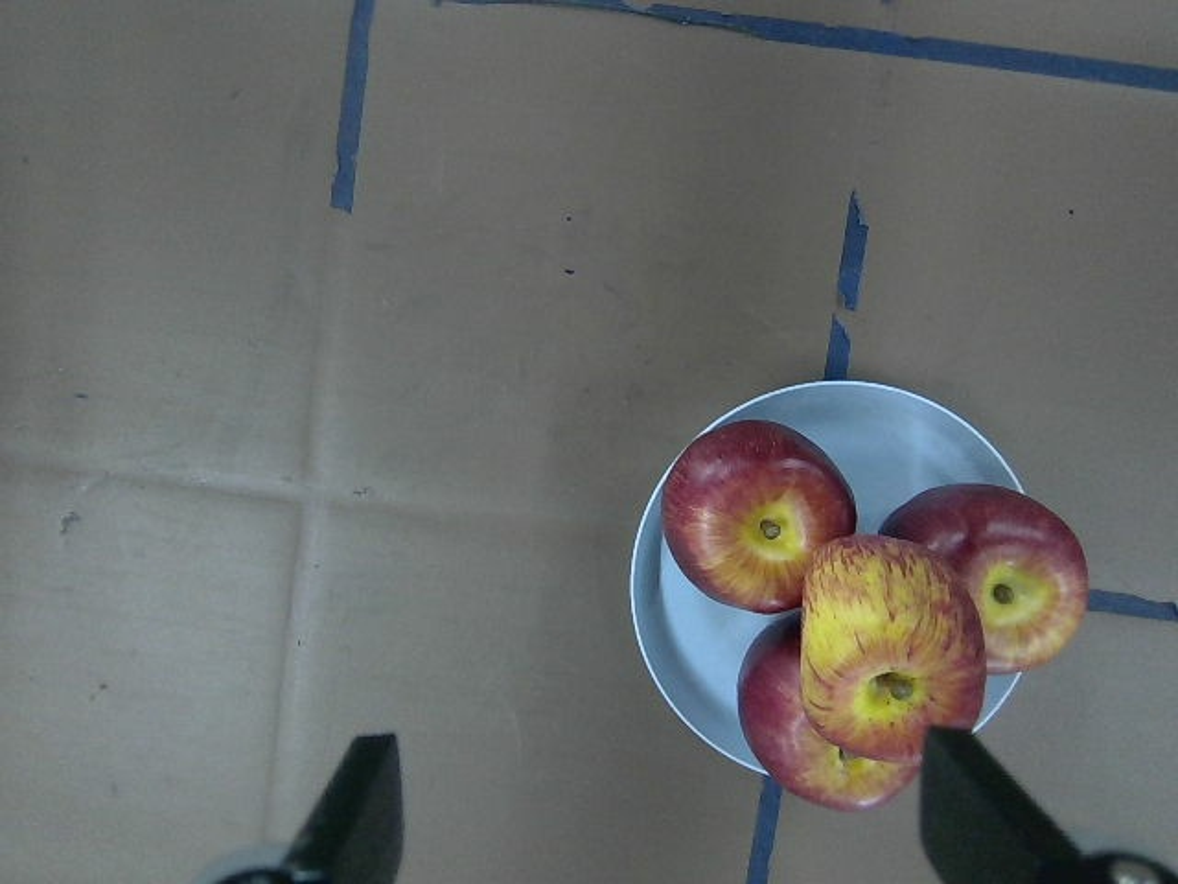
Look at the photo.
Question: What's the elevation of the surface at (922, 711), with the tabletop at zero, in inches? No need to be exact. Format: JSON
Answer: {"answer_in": 5}

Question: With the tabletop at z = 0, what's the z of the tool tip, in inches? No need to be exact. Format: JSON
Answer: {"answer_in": 9}

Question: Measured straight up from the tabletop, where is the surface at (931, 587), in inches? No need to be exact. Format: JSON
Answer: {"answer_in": 5}

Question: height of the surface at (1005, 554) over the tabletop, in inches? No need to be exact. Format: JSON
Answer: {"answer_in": 3}

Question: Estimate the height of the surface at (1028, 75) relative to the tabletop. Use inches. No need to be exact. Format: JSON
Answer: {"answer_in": 0}

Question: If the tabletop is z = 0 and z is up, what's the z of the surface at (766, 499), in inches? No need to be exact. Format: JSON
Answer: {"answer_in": 3}

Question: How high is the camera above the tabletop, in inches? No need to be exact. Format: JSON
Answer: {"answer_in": 16}

